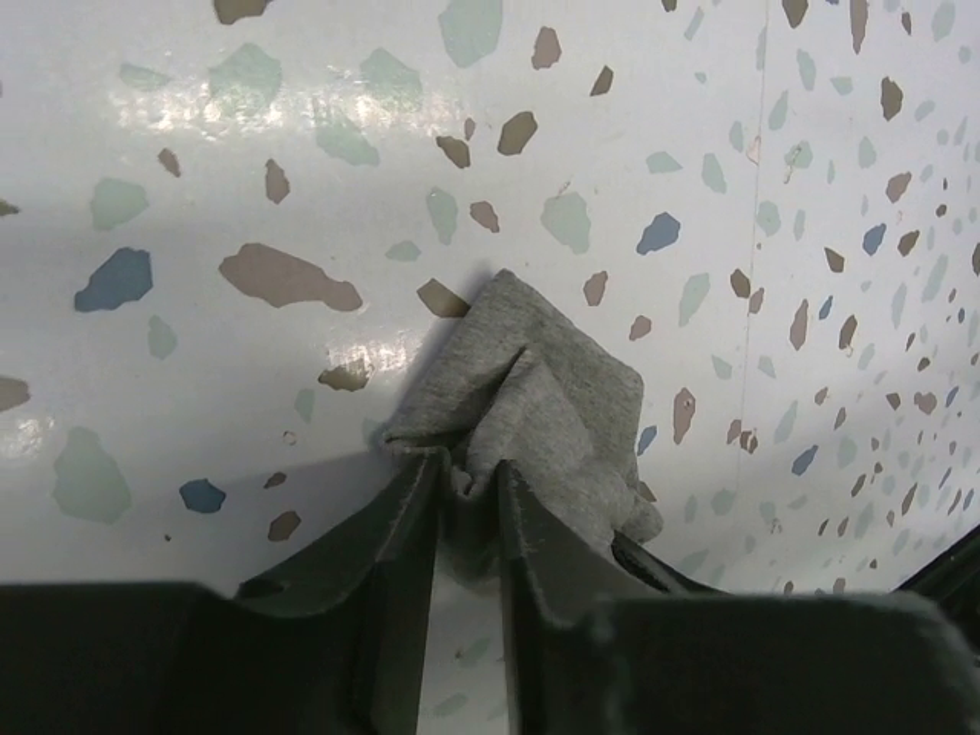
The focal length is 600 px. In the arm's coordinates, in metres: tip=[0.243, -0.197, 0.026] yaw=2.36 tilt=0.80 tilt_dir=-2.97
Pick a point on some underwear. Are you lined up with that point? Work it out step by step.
Underwear: at (539, 411)
Where the gripper would land, going straight down: (467, 470)
Offset right in the image ≈ 0.023 m
Offset up in the image ≈ 0.012 m
Image right, in the arm's axes = (cos(yaw), sin(yaw)) = (cos(2.36), sin(2.36)) = (-0.710, 0.704)
Image up, in the arm's axes = (-sin(yaw), cos(yaw)) = (-0.704, -0.710)
Move = offset right × image right + offset up × image up = 0.023 × (-0.710, 0.704) + 0.012 × (-0.704, -0.710) = (-0.025, 0.008) m
New position = tip + move = (0.243, -0.197) + (-0.025, 0.008) = (0.218, -0.189) m
Distance to move = √((-0.025)² + 0.008²) = 0.026 m
Lined up (within 0.02 m)? 0.026 ≥ 0.02, so no
